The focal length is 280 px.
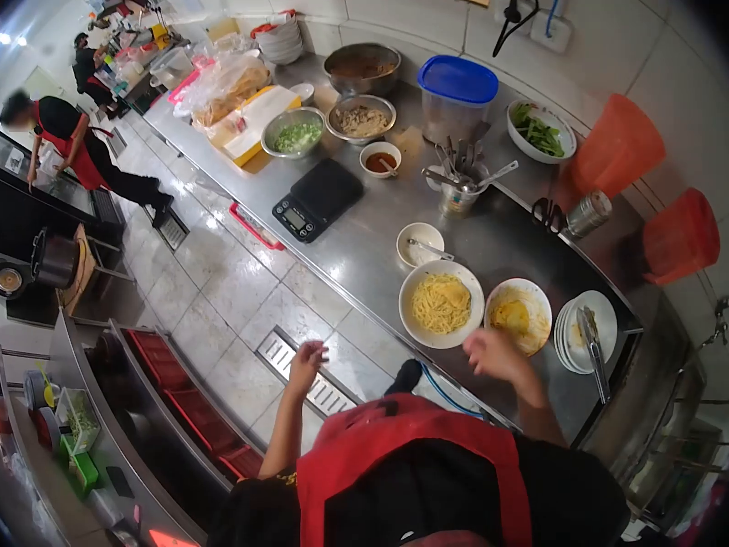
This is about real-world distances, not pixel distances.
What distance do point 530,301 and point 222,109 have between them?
102.6cm

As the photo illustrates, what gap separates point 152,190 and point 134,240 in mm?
433

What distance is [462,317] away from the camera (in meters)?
0.50

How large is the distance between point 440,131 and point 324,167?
29.7 cm

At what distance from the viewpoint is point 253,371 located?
4.502 feet

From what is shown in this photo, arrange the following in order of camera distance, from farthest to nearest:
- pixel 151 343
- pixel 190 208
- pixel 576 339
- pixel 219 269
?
1. pixel 190 208
2. pixel 219 269
3. pixel 151 343
4. pixel 576 339

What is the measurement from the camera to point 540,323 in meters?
0.48

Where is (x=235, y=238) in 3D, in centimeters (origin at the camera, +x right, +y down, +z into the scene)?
(-80.5, -22.3, 161.5)

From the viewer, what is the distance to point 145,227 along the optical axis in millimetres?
1724

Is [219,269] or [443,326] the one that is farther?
[219,269]

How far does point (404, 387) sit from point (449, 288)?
0.89 meters

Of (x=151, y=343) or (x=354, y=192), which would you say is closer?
(x=354, y=192)

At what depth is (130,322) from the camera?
1.52 meters

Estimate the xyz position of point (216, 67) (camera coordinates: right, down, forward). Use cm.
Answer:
(-48.0, -68.3, 64.3)

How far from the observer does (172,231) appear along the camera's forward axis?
66.57 inches

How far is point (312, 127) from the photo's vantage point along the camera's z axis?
0.67 metres

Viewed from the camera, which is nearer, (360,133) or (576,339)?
(576,339)

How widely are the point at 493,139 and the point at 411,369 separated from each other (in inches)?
42.15

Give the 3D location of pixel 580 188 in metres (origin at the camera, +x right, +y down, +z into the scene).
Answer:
(0.464, -0.182, 0.450)

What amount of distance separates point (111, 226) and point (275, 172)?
2048 mm

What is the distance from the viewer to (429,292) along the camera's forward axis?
515 millimetres

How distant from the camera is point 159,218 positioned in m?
1.71

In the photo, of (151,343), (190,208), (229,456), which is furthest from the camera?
(190,208)
